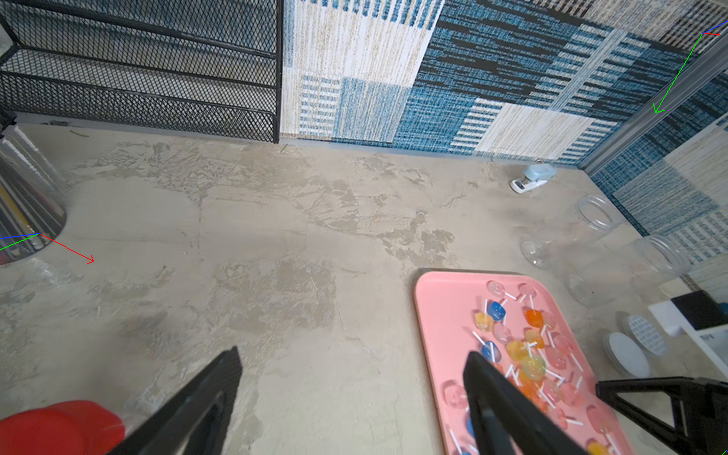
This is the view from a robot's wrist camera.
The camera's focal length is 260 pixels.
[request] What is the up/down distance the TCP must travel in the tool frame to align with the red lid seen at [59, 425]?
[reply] 6.2 centimetres down
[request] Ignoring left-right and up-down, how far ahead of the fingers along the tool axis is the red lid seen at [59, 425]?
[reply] 1.1 centimetres
